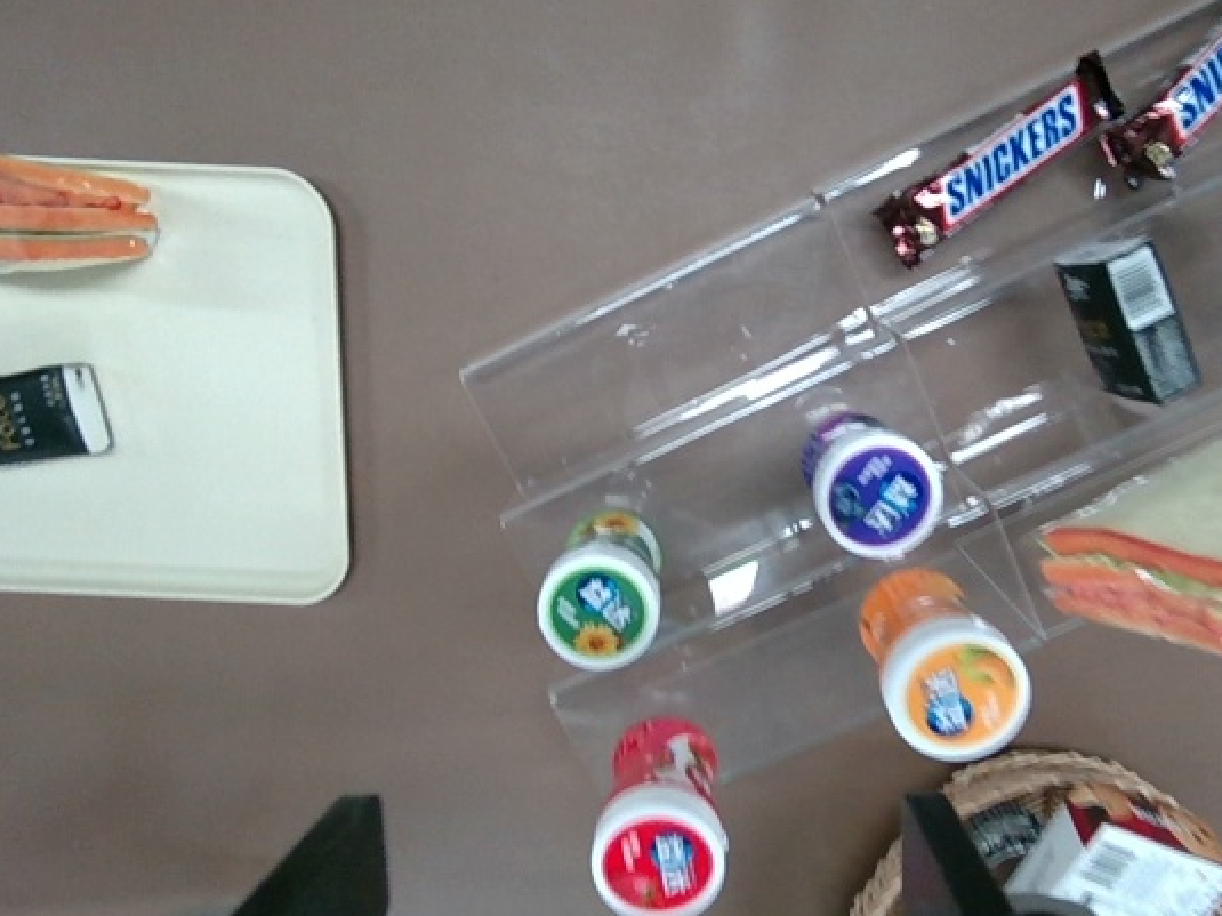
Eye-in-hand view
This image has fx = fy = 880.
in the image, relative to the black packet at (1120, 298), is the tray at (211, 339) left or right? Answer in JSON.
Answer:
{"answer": "left"}
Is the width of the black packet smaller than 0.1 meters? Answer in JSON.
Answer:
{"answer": true}
